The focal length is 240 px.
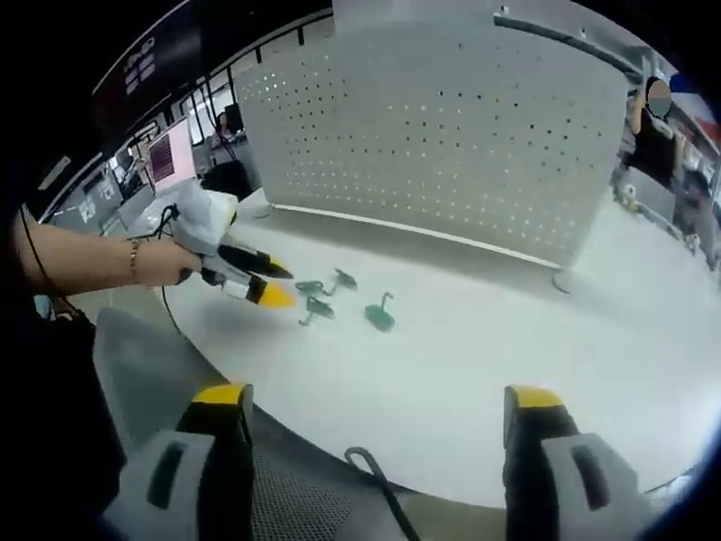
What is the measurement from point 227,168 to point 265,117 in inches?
92.67

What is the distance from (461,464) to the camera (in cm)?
17.5

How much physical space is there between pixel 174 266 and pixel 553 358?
0.492 metres

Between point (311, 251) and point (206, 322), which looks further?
point (311, 251)

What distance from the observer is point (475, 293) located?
32.9 cm

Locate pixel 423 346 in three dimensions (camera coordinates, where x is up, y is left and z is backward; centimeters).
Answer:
(-8.6, -5.8, -28.1)

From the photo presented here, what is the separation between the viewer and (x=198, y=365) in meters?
0.272

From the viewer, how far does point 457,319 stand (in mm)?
302

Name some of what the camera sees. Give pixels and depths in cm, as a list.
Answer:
- upright hook (380,315): 31.5 cm

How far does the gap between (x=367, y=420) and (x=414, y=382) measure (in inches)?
2.67

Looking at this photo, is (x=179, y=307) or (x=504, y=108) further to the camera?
(x=179, y=307)

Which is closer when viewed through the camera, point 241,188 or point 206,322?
point 206,322

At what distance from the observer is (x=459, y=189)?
34.3cm

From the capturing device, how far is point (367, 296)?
1.124 ft

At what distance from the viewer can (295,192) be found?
0.502 metres

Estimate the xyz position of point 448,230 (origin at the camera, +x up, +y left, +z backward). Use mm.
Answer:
(82, -130, -405)

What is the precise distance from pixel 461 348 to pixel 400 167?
0.948ft

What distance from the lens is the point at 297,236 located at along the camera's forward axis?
1.532 feet
